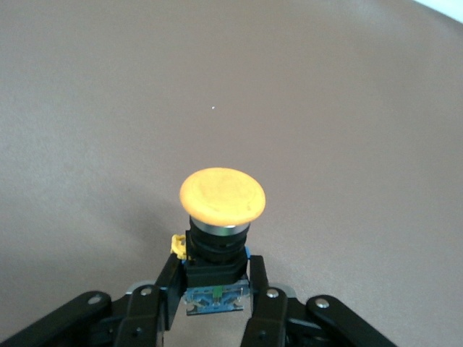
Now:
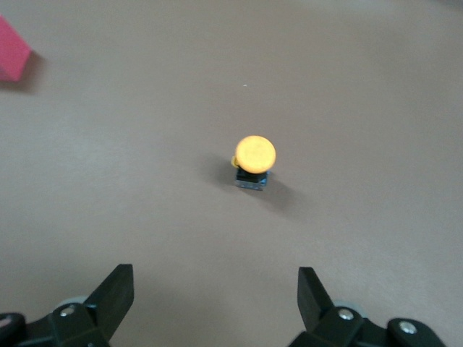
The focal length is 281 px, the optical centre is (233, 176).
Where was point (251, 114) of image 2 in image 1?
[220, 155]
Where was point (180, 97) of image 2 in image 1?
[111, 117]
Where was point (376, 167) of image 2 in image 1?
[391, 250]
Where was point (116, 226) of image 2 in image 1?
out of view
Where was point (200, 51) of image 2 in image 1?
[151, 48]
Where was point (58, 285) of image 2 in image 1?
out of view
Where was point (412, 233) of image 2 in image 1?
out of view
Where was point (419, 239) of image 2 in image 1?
out of view
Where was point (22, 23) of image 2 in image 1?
out of view
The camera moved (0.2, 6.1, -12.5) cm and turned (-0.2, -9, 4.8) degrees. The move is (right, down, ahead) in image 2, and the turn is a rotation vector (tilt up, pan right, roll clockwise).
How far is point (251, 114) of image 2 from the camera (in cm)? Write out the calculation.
Same point in image 1: (220, 155)
Lens distortion: small
With the camera's turn undone = (220, 155) rotated by (0.2, 9, -4.8) degrees = (262, 153)
Disparity in y = 153 - 114 = 39 px
Pixels from centre = 153 - 176 = -23 px
Depth = (focal length * move down - pixels from centre * move ahead) / disparity = (281 * 6.1 - (-23) * (-12.5)) / 39 = (1714.1 - 287.5) / 39 = 1426.6 / 39 = 36.6 cm
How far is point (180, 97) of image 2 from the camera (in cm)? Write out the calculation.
Same point in image 1: (111, 117)
Lens distortion: small
With the camera's turn undone = (111, 117) rotated by (0.2, 9, -4.8) degrees = (156, 127)
Disparity in y = 127 - 97 = 30 px
Pixels from centre = 127 - 176 = -49 px
Depth = (focal length * move down - pixels from centre * move ahead) / disparity = (281 * 6.1 - (-49) * (-12.5)) / 30 = (1714.1 - 612.5) / 30 = 1101.6 / 30 = 36.7 cm
